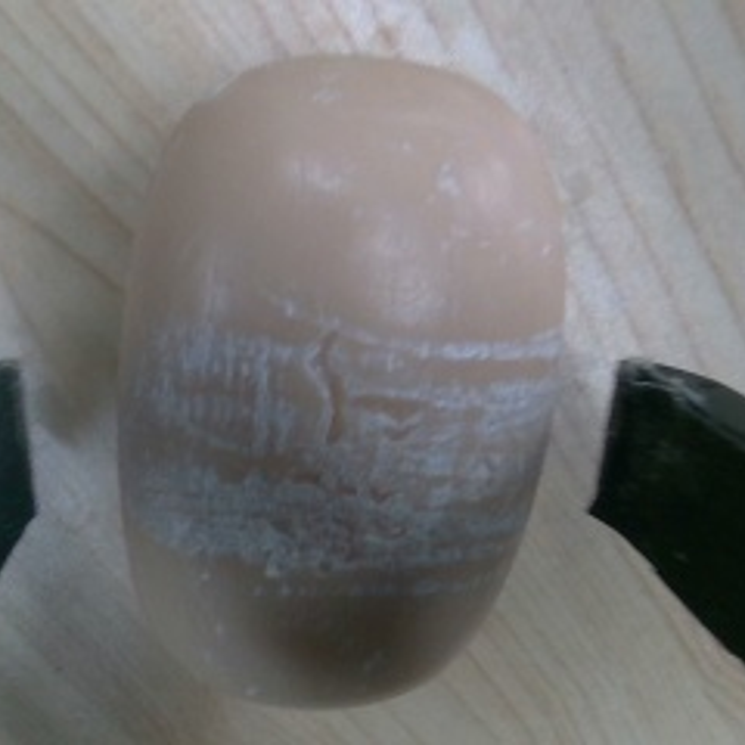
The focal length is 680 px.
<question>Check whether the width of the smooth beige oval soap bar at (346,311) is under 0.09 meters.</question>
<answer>Yes.</answer>
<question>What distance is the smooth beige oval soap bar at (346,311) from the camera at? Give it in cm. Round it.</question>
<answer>6 centimeters.</answer>
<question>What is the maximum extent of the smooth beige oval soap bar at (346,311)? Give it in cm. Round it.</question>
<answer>7 centimeters.</answer>
